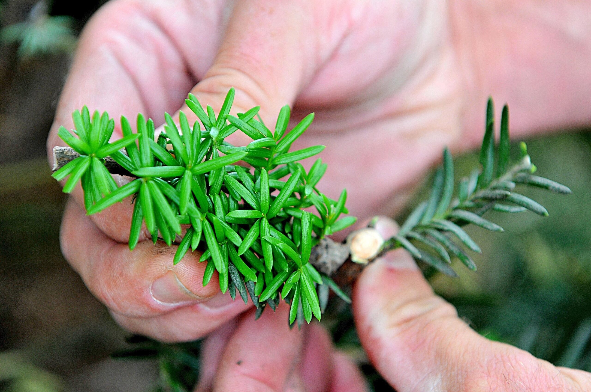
Input: How long is it, the sprig of needles at pixel (276, 198)?
A: 0.12 m B: 0.23 m
Output: A
Input: Jaw opening for the sprig of needles at pixel (276, 198)?
A: 0.07 m B: 0.05 m
Output: B
Input: Camera distance of the sprig of needles at pixel (276, 198)?
A: 0.08 m B: 0.13 m
Output: B
